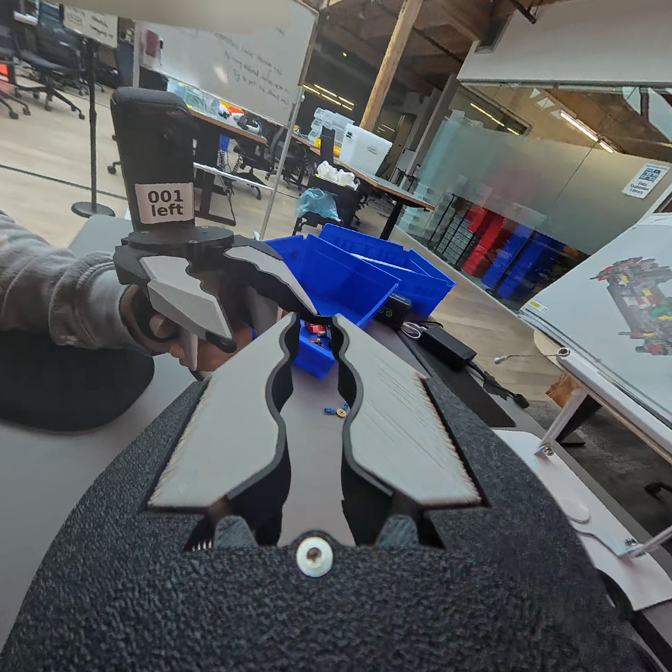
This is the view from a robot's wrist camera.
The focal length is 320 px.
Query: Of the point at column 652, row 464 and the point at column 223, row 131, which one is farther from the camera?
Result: The point at column 223, row 131, I'd say.
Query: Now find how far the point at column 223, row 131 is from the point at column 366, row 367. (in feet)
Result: I'd say 10.3ft.
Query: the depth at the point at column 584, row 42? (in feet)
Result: The depth is 12.9ft.
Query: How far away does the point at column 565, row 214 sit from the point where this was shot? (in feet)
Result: I'd say 12.8ft.
